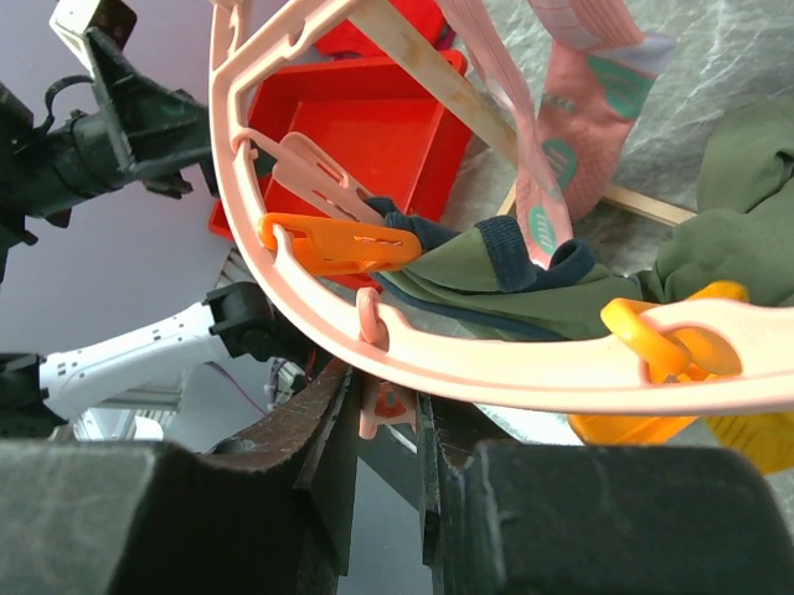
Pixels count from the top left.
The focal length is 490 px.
For the fingers to line up with the orange clip at (329, 247), the hand should shift 0.8in to the left.
The orange clip at (329, 247) lies ahead of the gripper tips, along the gripper axis, by 1.5in.
Only counting the approach direction, the pink sock at (604, 65) is forward of the fingertip plane by 10.5in.
Laterally, the pink sock at (604, 65) lies away from the gripper tips by 5.7in to the right.
